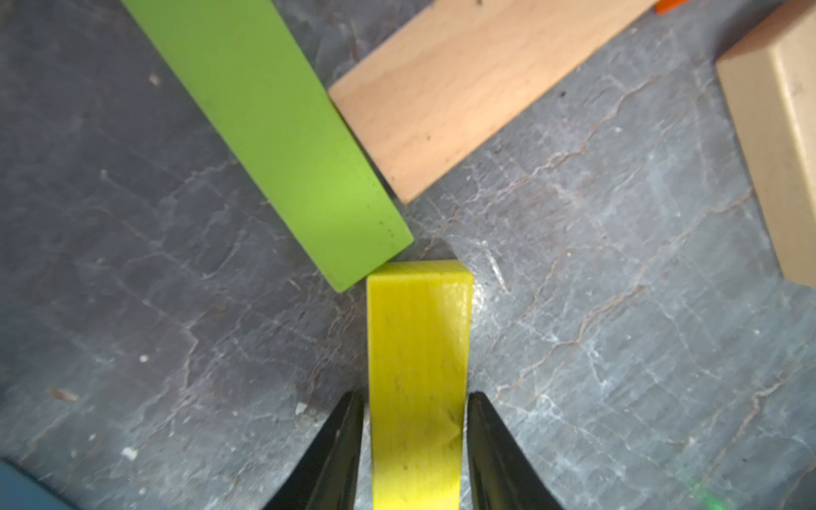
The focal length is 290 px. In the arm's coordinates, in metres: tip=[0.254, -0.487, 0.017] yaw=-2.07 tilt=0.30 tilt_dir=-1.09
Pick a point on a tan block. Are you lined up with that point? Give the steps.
Tan block: at (440, 101)
Spot straight below the gripper: (411, 408)
Gap right in the image ≈ 0.005 m
Gap up in the image ≈ 0.087 m
Image right, in the arm's axes = (cos(yaw), sin(yaw)) = (cos(-2.07), sin(-2.07)) = (-0.479, -0.878)
Image up, in the arm's axes = (-sin(yaw), cos(yaw)) = (0.878, -0.479)
Move = gap right · image right + gap up · image up = 0.005 · (-0.479, -0.878) + 0.087 · (0.878, -0.479) = (0.074, -0.046) m
Target = tip + move = (0.254, -0.487) + (0.074, -0.046) = (0.328, -0.533) m
Length of the move = √(0.074² + (-0.046)²) = 0.087 m
Lined up (within 0.02 m)? 0.087 ≥ 0.02, so no
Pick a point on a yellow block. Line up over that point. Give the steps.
Yellow block: at (417, 353)
Spot straight below the gripper: (411, 408)
Gap right in the image ≈ 0.000 m
Gap up in the image ≈ 0.026 m
Image right, in the arm's axes = (cos(yaw), sin(yaw)) = (cos(-2.07), sin(-2.07)) = (-0.479, -0.878)
Image up, in the arm's axes = (-sin(yaw), cos(yaw)) = (0.878, -0.479)
Move = gap right · image right + gap up · image up = 0.000 · (-0.479, -0.878) + 0.026 · (0.878, -0.479) = (0.023, -0.012) m
Target = tip + move = (0.254, -0.487) + (0.023, -0.012) = (0.277, -0.499) m
Length of the move = √(0.023² + (-0.012)²) = 0.026 m
Already lined up (within 0.02 m)? 0.026 ≥ 0.02, so no
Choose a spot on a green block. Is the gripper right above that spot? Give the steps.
Green block: at (281, 132)
Spot straight below the gripper: (411, 408)
Gap right in the image ≈ -0.031 m
Gap up in the image ≈ 0.080 m
Image right, in the arm's axes = (cos(yaw), sin(yaw)) = (cos(-2.07), sin(-2.07)) = (-0.479, -0.878)
Image up, in the arm's axes = (-sin(yaw), cos(yaw)) = (0.878, -0.479)
Move = gap right · image right + gap up · image up = -0.031 · (-0.479, -0.878) + 0.080 · (0.878, -0.479) = (0.085, -0.011) m
Target = tip + move = (0.254, -0.487) + (0.085, -0.011) = (0.339, -0.498) m
Length of the move = √(0.085² + (-0.011)²) = 0.086 m
Lined up (within 0.02 m)? 0.086 ≥ 0.02, so no
